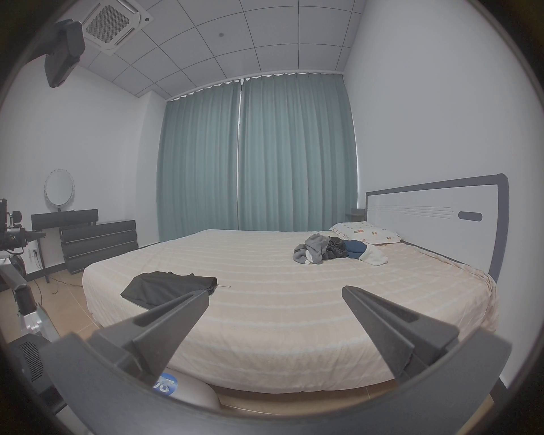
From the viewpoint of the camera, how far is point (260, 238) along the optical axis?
135.1 centimetres

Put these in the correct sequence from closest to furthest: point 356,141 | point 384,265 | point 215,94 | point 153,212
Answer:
point 384,265 < point 356,141 < point 215,94 < point 153,212

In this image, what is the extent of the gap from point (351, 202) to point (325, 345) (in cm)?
196.7

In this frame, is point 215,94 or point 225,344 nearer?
point 225,344

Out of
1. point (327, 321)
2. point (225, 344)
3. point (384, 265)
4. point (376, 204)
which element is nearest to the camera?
point (225, 344)

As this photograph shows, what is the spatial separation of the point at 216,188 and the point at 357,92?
2429 millimetres

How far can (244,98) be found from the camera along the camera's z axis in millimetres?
1916

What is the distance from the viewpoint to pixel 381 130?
1.15m

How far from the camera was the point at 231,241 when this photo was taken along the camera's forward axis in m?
1.21

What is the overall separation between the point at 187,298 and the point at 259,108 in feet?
8.23

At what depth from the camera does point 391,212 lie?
42.55 inches

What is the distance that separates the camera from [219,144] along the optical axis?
203.2 centimetres

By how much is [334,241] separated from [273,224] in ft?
4.11

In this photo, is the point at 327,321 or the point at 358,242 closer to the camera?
the point at 327,321

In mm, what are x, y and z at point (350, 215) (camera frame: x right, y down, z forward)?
(1086, -26, 1875)

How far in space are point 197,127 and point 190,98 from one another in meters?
0.75

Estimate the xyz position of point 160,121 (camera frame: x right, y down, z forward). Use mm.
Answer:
(-2156, -1864, 2095)

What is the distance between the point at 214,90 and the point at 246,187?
1907 millimetres

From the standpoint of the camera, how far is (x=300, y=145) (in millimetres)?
1886

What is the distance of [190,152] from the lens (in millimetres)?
2116

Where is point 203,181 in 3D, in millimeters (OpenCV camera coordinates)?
(-1070, -557, 2119)

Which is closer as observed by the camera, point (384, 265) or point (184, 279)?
point (184, 279)

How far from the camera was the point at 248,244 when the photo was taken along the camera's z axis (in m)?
1.13
